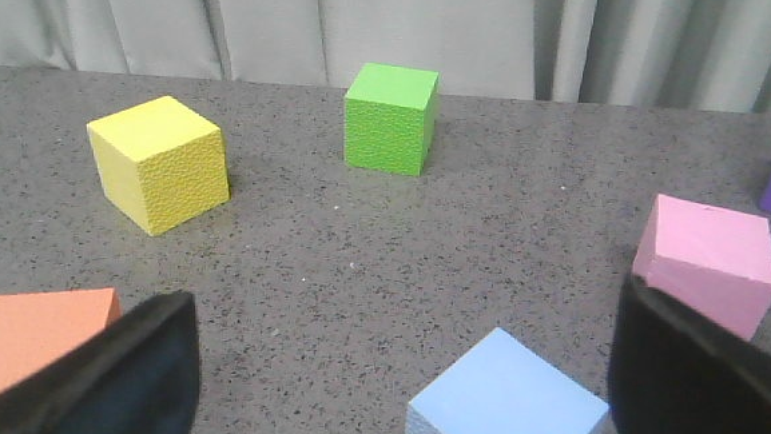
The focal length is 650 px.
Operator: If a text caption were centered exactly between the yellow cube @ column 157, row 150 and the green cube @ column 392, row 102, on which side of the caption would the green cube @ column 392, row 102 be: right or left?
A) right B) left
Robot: A
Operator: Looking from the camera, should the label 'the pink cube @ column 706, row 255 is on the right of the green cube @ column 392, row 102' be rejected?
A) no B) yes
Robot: A
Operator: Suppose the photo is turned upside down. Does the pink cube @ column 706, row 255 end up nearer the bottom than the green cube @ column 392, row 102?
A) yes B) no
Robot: B
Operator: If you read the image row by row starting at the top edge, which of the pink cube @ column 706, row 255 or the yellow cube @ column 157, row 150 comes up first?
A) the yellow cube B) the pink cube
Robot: A
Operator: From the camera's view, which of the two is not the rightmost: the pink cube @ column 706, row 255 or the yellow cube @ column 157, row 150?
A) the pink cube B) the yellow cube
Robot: B
